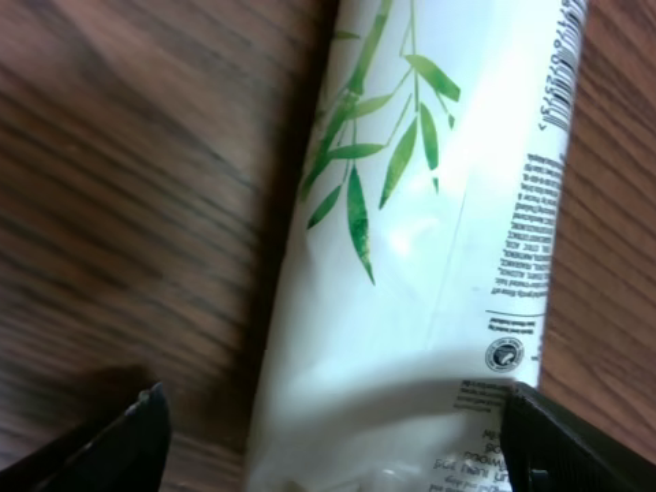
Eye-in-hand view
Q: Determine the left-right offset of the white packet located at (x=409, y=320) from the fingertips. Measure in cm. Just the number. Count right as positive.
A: 1.5
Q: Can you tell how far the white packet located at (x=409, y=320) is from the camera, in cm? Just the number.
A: 8.6
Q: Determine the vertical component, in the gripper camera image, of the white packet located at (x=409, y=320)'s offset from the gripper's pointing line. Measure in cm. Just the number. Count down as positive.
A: -2.2
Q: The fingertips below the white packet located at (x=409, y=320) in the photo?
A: yes
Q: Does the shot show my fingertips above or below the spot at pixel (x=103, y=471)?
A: above
